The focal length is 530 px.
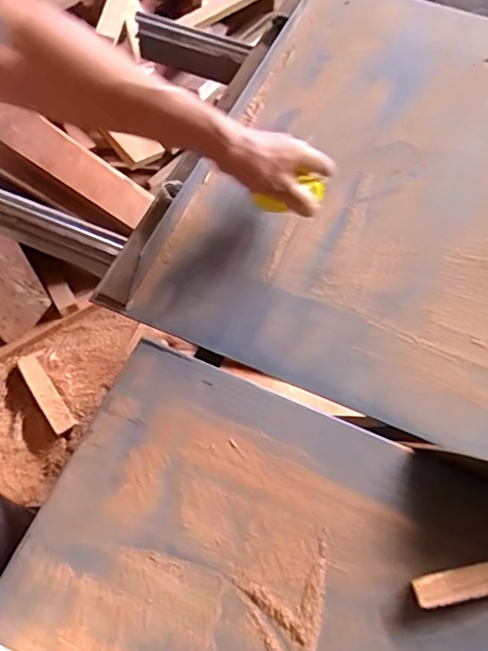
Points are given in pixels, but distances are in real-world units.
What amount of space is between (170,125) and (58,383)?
37.18 inches

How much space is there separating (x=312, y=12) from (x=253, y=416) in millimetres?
690

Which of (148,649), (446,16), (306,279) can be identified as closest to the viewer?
(148,649)

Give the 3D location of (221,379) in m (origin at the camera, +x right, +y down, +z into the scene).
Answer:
(-0.024, 0.058, 0.563)

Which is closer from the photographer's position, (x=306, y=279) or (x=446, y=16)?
(x=306, y=279)

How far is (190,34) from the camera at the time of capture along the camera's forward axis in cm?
87.9

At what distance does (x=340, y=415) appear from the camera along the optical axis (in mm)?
550

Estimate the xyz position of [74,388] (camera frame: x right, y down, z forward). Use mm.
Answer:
(-412, 154, 1278)

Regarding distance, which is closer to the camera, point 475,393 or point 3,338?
point 475,393

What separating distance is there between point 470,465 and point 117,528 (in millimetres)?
339

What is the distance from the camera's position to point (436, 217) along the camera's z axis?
64.7 cm

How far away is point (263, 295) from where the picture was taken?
0.604m

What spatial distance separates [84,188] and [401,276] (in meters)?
0.858

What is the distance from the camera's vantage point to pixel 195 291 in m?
0.604

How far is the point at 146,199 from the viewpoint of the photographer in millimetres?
1336

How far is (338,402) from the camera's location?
0.557 meters

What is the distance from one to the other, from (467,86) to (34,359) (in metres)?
1.094

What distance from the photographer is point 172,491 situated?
51.3 cm

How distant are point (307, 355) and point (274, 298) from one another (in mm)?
79

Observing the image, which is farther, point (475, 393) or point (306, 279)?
point (306, 279)

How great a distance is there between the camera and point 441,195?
2.153 ft

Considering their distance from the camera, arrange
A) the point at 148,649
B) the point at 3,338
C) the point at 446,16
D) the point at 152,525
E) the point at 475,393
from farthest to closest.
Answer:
1. the point at 3,338
2. the point at 446,16
3. the point at 475,393
4. the point at 152,525
5. the point at 148,649

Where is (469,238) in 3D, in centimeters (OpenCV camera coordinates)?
(27.3, -10.6, 63.8)
